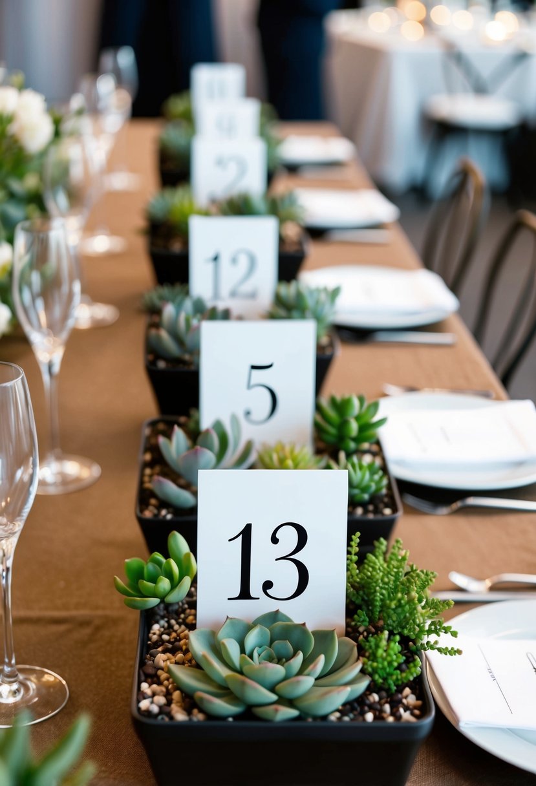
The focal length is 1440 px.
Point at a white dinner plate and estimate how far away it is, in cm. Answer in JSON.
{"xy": [381, 313], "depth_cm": 164.8}
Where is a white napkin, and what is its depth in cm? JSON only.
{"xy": [385, 290], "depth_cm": 172.0}
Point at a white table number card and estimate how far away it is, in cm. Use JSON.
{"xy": [273, 546], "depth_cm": 95.9}
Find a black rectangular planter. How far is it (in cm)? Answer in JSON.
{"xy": [190, 519], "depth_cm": 106.6}
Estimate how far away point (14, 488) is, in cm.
94.8
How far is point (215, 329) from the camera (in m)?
1.185
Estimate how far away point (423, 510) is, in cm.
122.7
